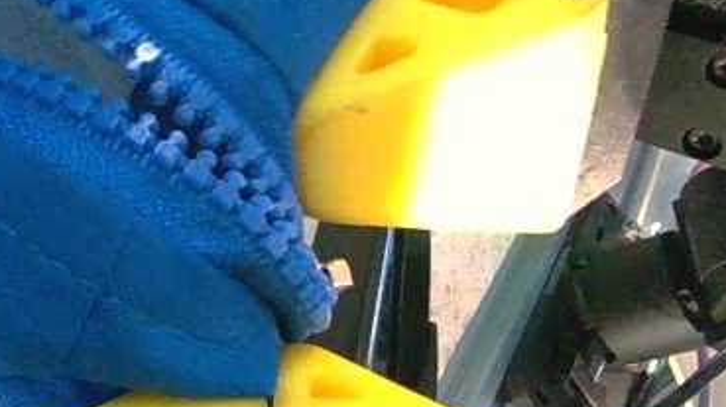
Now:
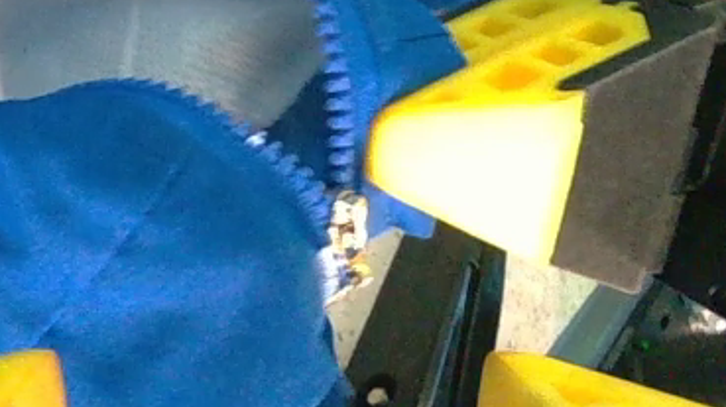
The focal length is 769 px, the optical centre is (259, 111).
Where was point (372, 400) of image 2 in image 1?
hidden
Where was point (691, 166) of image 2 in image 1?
hidden
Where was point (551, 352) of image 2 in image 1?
[492, 287]
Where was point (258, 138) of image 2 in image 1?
moved
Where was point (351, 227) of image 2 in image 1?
moved
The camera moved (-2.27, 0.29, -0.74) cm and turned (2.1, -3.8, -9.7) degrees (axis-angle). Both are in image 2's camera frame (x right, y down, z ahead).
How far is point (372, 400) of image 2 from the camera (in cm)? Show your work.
In image 1: hidden, so can't triangulate
Depth by eye ≈ 28.5 cm
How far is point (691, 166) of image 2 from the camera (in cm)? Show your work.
In image 1: hidden, so can't triangulate
Depth by eye ≈ 16.5 cm
